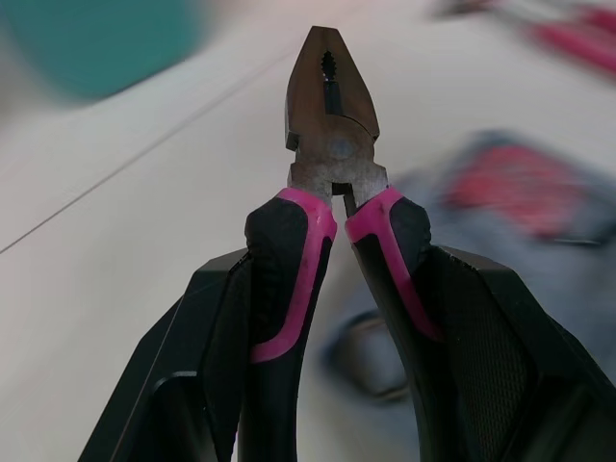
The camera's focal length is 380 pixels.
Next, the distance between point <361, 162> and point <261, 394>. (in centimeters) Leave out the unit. 6.6
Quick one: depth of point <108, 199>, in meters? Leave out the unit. 0.268
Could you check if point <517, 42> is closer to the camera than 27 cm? no
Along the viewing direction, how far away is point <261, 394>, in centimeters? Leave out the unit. 8.0
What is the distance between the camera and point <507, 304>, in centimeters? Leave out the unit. 6.4
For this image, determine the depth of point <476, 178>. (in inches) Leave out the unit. 9.0
